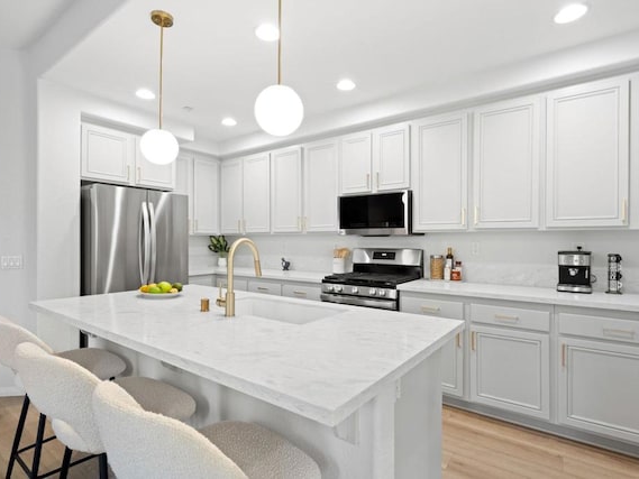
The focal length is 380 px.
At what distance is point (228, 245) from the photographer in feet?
17.3

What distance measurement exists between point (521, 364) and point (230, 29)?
2819 millimetres

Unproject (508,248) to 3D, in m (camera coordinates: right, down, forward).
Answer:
(1.56, 0.07, 3.14)

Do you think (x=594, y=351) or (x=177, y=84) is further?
(x=177, y=84)

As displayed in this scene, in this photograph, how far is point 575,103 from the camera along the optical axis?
2582 mm

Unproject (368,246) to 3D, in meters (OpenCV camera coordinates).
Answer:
(0.52, 0.07, 3.98)

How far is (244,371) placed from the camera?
3.47ft

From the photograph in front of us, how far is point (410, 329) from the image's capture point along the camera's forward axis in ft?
5.01

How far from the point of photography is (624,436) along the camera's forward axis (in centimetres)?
218

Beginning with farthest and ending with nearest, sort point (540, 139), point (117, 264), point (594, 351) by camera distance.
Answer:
point (117, 264) → point (540, 139) → point (594, 351)

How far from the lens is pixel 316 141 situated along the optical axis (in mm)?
4040

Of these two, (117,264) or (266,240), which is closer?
(117,264)

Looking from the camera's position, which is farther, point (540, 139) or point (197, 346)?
point (540, 139)

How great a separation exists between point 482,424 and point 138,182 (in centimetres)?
361

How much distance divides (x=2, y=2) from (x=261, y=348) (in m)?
2.80

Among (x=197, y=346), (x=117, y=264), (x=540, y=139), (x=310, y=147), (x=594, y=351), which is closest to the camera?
(x=197, y=346)

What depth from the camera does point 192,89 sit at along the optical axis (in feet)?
10.7

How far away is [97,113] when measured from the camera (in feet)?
11.1

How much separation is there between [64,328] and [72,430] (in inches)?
90.2

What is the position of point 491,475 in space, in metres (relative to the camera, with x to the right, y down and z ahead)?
(0.93, 1.27, 2.05)

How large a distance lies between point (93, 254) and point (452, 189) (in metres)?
3.00

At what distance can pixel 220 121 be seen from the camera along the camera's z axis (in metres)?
4.11

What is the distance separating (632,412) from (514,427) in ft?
2.23
